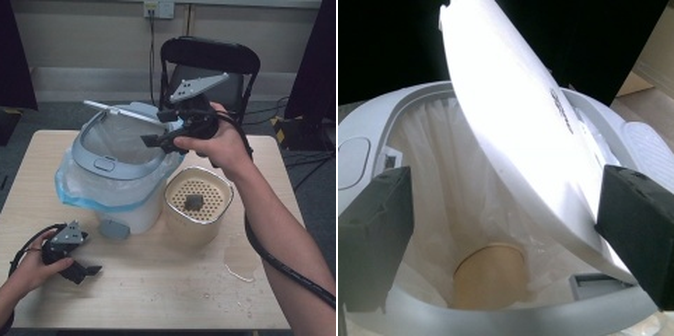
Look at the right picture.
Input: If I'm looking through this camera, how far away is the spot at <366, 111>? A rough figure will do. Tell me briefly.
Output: The depth is 203mm.
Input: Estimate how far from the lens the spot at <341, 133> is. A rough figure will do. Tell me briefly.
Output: The depth is 187mm.
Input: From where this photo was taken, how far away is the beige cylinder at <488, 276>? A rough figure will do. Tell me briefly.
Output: Roughly 279mm from the viewpoint.
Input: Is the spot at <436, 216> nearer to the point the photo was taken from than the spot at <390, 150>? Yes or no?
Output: No.
